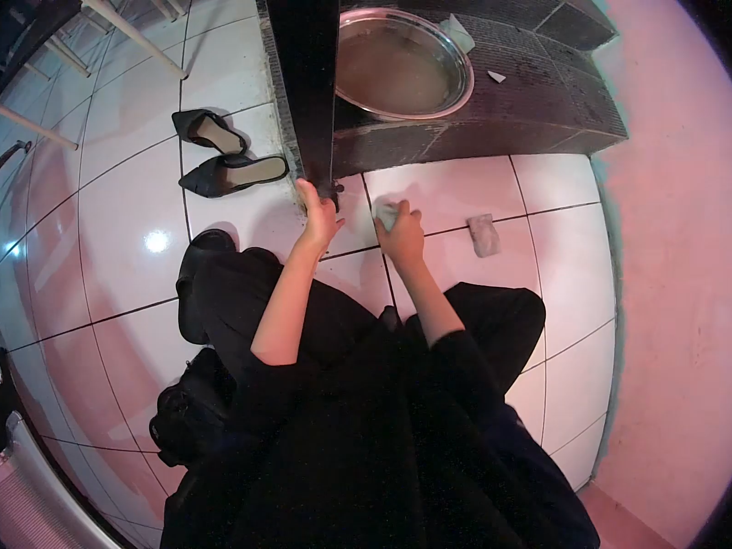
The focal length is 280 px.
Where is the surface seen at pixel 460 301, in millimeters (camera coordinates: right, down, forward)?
(195, 53, 556)

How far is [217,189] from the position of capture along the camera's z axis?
0.513 meters

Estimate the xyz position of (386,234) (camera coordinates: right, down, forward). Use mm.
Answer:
(36, -70, 496)

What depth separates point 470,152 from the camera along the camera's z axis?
0.585 m

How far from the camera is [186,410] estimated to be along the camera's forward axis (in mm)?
445

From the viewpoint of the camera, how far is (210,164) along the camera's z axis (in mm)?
500

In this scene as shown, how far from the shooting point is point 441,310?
409 millimetres

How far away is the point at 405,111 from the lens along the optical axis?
34.7 cm

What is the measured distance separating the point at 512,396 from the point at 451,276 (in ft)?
1.275

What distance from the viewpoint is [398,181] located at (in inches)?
23.23

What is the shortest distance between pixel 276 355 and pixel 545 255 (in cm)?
68.8

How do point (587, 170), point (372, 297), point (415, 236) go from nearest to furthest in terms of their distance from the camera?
point (415, 236)
point (372, 297)
point (587, 170)

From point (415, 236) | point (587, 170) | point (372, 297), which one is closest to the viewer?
point (415, 236)

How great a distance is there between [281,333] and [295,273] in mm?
84

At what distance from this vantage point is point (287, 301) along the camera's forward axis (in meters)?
0.363

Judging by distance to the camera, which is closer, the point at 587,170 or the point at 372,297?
the point at 372,297

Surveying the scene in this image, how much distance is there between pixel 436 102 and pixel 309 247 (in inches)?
11.32

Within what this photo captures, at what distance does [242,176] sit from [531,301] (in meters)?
0.655

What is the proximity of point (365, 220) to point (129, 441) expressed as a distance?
91.6 cm

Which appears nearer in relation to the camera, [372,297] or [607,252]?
[372,297]

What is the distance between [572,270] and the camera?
25.73 inches

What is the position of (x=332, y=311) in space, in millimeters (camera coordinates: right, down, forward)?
(-58, 65, 486)

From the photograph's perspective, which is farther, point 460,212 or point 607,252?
point 607,252
